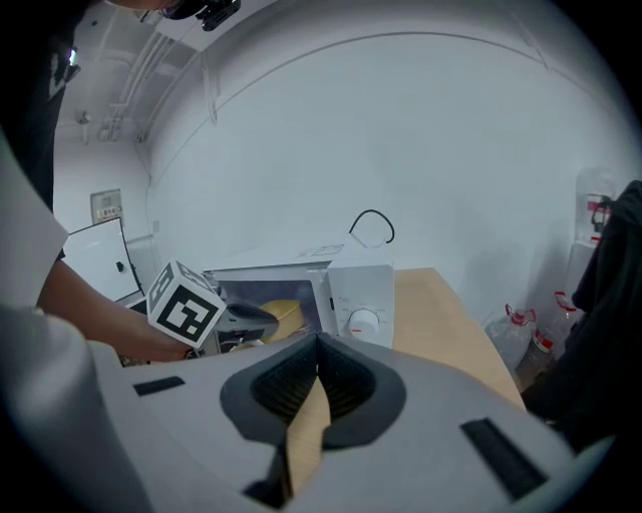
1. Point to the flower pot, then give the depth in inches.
Not visible.
2. Give the pixel coordinates of the microwave.
355,291
3. What's the depth to point 306,250 (inches)? Leave out the unit.
11.8
